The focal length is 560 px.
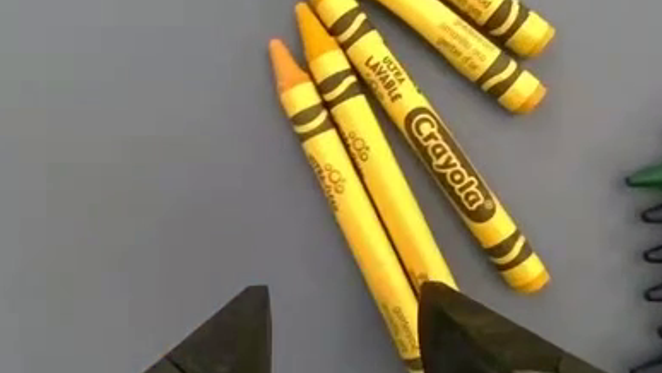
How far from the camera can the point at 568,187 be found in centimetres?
12.9

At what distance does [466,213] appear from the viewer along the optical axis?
12.3cm

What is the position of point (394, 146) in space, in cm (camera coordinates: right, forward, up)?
(1.4, 12.8, 0.9)

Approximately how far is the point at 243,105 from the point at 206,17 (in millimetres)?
22

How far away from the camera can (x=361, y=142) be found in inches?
4.80

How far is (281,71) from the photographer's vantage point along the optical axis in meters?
0.124

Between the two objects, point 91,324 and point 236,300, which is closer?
point 236,300

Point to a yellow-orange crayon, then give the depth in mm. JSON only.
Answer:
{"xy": [387, 283], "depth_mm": 121}

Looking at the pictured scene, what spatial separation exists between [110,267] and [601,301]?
11.3 cm

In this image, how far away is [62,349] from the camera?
126mm

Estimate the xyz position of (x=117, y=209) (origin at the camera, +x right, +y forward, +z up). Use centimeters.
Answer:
(-5.0, 12.7, -0.5)

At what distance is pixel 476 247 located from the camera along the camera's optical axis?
5.07 inches

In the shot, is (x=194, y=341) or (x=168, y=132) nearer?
(x=194, y=341)

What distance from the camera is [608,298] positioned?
0.423ft

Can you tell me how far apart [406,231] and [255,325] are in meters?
0.050

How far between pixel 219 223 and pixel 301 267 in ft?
0.071

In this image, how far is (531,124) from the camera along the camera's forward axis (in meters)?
0.130
